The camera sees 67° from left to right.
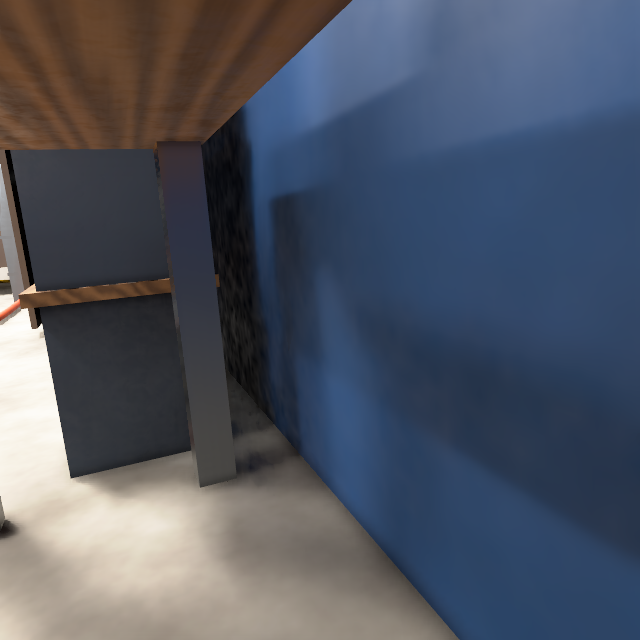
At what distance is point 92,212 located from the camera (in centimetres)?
103.7

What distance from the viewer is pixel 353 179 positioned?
0.719m

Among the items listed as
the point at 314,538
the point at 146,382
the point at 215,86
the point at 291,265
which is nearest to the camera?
the point at 215,86

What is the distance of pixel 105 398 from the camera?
1109 mm

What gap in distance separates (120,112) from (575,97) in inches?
22.05

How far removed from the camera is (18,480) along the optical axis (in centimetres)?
111.5

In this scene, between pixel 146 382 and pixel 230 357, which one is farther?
pixel 230 357

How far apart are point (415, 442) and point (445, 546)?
13.4 centimetres

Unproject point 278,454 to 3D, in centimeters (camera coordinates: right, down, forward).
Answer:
(-9.9, 32.0, 115.8)

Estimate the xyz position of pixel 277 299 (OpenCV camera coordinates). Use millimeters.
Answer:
(-100, -48, 1146)

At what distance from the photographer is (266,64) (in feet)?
1.643

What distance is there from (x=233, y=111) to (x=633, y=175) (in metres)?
0.534

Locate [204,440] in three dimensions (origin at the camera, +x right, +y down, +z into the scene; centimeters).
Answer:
(-24.2, 25.3, 101.9)

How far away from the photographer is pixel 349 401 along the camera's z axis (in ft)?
2.766

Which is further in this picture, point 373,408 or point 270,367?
point 270,367

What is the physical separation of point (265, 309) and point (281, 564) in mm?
635

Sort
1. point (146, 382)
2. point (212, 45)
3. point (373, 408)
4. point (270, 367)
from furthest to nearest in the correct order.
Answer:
point (270, 367) → point (146, 382) → point (373, 408) → point (212, 45)

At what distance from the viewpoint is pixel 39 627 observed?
690 millimetres

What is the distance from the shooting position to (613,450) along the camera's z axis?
0.384 meters

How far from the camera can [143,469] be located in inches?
44.40

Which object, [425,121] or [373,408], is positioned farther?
[373,408]

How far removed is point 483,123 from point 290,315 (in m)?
0.673

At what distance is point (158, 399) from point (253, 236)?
470mm
